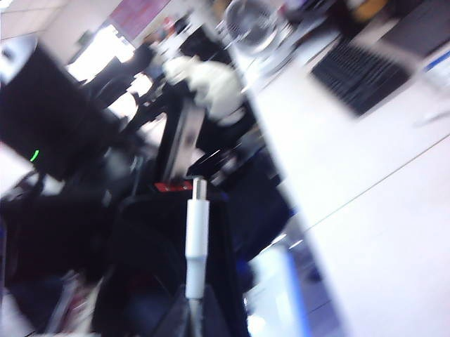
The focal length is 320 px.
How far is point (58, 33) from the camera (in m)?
6.096
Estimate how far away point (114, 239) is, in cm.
15.0
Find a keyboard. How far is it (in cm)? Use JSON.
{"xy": [361, 77], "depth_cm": 73.0}
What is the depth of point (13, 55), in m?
0.176
